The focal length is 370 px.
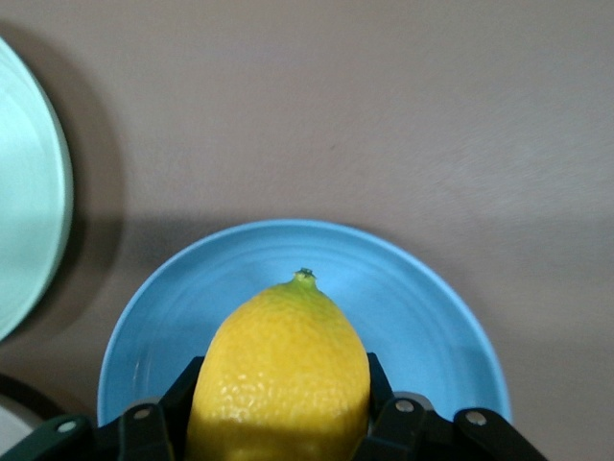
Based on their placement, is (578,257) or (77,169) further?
(77,169)

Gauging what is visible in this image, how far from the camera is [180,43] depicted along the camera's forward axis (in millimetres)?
195

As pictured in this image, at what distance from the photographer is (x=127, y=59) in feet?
0.651

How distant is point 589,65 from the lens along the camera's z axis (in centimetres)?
17.3

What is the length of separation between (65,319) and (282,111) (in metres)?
0.170

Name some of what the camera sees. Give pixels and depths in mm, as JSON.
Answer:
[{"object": "lemon", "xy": [279, 370], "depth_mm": 114}, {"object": "blue plate", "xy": [421, 307], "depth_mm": 175}]

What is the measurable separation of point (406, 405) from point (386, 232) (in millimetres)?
94

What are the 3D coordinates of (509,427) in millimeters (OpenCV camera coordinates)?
(54, 53, 100)

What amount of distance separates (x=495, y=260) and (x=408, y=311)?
52mm

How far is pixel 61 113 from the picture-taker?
20.5 centimetres

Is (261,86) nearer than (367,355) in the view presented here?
No

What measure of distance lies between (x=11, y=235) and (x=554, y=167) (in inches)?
11.30

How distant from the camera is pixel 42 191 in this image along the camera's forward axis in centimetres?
19.8

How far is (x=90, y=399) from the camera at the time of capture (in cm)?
21.4

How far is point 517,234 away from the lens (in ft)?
0.596

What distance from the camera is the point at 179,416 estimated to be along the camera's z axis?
0.120 m

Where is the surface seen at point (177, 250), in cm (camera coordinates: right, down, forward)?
(-7.2, 1.0, 20.2)
